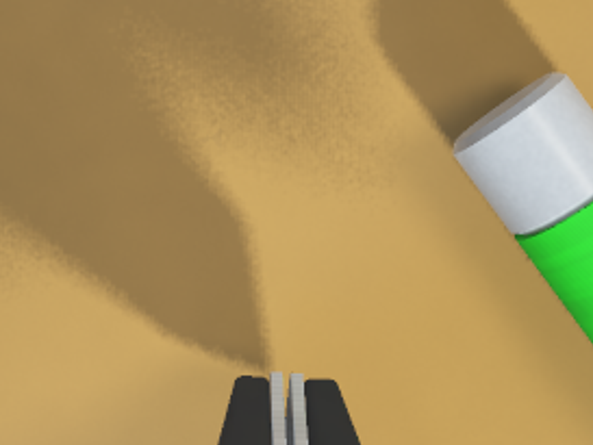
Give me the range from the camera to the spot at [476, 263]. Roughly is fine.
Looks like 13 cm.
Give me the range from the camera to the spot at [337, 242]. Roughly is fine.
Looks like 13 cm.
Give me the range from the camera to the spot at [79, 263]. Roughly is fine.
Looks like 14 cm.
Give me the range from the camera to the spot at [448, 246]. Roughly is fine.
Looks like 13 cm.
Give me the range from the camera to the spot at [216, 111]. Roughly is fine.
Looks like 13 cm.
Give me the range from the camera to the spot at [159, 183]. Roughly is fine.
Looks like 13 cm.
